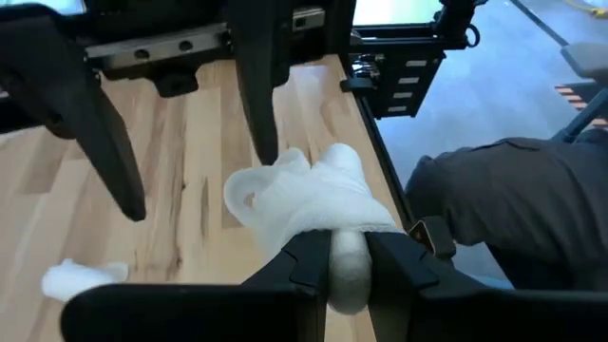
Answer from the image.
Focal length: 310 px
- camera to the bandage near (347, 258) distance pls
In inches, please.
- Approx. 3.2 in.
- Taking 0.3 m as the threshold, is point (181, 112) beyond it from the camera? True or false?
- True.
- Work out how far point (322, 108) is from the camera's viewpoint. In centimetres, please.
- Approx. 52.4 cm.
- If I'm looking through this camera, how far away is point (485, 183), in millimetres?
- Approx. 508 mm.
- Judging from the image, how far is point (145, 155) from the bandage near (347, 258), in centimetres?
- Approx. 44.3 cm.
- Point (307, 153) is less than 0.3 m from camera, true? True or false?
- False.
